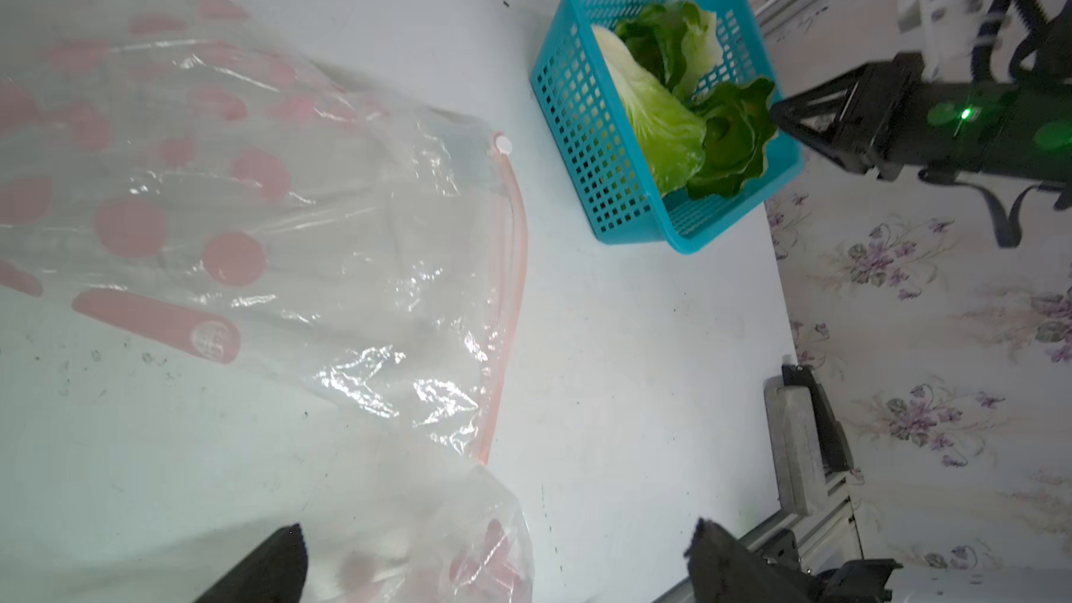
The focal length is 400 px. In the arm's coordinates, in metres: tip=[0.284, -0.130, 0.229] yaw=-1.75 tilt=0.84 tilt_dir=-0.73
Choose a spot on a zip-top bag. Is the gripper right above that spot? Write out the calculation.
Zip-top bag: at (307, 246)
Spot straight below the gripper: (342, 460)
Error right in the image ≈ -0.035 m
Error up in the image ≈ 0.140 m
Image right, in the arm's axes = (cos(yaw), sin(yaw)) = (cos(-1.75), sin(-1.75)) = (-0.178, -0.984)
Image up, in the arm's axes = (-sin(yaw), cos(yaw)) = (0.984, -0.178)
Move = error right * image right + error up * image up = -0.035 * (-0.178, -0.984) + 0.140 * (0.984, -0.178) = (0.144, 0.010) m
Target = tip + move = (0.284, -0.130) + (0.144, 0.010) = (0.428, -0.120) m
Distance to move = sqrt(0.144^2 + 0.010^2) = 0.144 m
Lined up (within 0.02 m)? 0.144 >= 0.02, so no
